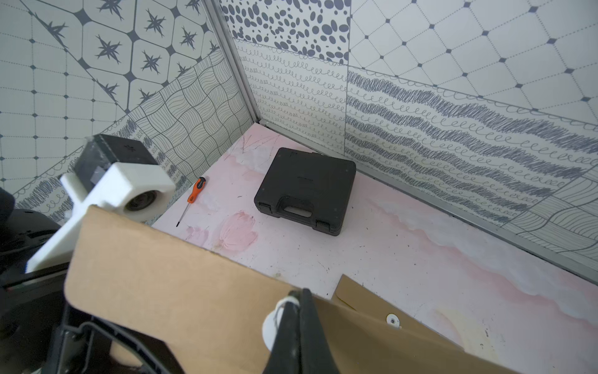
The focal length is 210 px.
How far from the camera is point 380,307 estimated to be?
430 mm

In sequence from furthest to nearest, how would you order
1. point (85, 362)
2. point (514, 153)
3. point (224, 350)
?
point (514, 153) → point (85, 362) → point (224, 350)

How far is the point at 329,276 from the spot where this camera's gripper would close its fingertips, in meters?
0.419

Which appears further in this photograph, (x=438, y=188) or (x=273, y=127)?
(x=273, y=127)

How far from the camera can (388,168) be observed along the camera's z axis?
58.3cm

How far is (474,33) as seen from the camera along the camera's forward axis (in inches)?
11.56

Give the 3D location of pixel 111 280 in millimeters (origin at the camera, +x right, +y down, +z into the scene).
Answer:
(-94, 46, 107)

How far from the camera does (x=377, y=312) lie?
1.399 feet

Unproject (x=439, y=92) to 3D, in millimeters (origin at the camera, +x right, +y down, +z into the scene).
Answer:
(255, -151, 372)

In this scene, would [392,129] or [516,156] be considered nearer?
[516,156]

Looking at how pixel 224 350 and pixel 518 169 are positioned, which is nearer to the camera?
pixel 224 350

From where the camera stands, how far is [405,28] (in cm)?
33.9

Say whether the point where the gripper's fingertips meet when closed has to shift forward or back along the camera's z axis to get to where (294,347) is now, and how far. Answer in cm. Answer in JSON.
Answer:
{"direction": "back", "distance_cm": 3.0}

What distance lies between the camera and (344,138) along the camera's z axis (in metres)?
0.614

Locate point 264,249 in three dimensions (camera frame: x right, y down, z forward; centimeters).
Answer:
(-8.0, 15.8, 53.7)

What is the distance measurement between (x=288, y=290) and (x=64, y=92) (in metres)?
0.596

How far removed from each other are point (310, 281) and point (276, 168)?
0.938 ft

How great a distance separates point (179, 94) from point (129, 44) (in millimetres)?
144

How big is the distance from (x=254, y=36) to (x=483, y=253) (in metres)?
0.730

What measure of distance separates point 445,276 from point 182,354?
509 mm

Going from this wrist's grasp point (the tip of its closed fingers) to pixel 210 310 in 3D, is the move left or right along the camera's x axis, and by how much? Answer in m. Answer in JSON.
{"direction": "left", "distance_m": 0.042}

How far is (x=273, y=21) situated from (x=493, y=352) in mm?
758

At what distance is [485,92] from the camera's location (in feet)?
1.087

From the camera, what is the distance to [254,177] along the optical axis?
666 mm

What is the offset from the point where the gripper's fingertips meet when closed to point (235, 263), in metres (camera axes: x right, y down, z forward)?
(-0.030, -0.014, 0.006)

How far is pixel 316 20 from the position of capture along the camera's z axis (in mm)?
422

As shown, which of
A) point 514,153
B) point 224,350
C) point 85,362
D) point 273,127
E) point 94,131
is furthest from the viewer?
point 273,127
